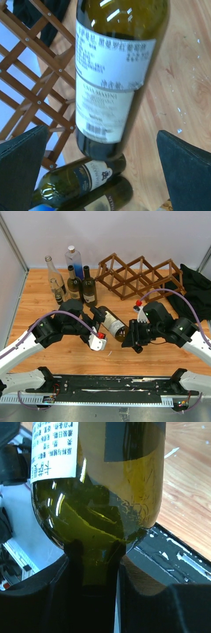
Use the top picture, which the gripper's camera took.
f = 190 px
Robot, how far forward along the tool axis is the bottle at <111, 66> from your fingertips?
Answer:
roughly 0.035 m
